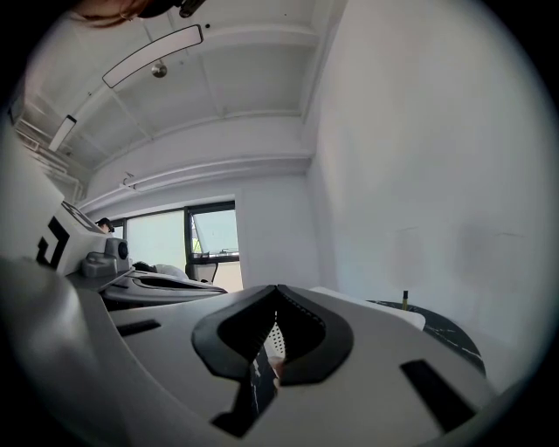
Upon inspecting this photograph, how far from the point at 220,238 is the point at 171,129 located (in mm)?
2134

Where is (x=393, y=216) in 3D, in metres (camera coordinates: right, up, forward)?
(0.555, 0.026, 0.534)

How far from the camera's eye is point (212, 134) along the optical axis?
1686 mm

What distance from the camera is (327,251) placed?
1.356 metres

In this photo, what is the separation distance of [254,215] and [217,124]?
161.1cm

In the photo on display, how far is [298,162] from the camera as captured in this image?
1.559m

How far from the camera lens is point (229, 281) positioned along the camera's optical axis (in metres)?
1.734

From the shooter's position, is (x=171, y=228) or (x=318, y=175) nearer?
(x=318, y=175)

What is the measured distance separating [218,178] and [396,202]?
1843mm

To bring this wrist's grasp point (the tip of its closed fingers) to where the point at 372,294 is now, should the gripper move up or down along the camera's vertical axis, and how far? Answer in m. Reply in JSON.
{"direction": "down", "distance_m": 0.420}

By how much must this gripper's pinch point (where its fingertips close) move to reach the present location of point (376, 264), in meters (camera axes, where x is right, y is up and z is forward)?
(0.579, -0.203, 0.564)

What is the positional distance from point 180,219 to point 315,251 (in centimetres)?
216.3

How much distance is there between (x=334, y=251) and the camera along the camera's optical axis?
122.2 centimetres

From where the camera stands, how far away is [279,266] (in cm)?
165.0

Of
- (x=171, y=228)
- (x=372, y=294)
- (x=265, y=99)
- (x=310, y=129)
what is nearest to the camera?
(x=372, y=294)

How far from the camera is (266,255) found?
1.655m

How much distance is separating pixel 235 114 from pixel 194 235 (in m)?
2.071

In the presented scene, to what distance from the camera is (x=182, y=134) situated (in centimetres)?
165.3

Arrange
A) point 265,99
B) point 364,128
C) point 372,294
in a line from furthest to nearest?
point 265,99, point 372,294, point 364,128

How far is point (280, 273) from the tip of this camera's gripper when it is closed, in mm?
1658

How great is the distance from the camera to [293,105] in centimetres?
177.3

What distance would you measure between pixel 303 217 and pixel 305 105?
164.4 cm

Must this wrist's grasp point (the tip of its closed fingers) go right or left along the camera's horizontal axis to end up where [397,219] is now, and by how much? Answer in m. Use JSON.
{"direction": "right", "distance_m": 0.566}

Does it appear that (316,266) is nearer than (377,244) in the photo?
No

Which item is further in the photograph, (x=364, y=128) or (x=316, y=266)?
(x=316, y=266)

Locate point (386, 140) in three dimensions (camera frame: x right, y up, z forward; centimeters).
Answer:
(51.9, 39.8, 48.2)

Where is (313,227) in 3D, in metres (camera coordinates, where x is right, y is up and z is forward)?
(0.435, -0.081, 1.727)
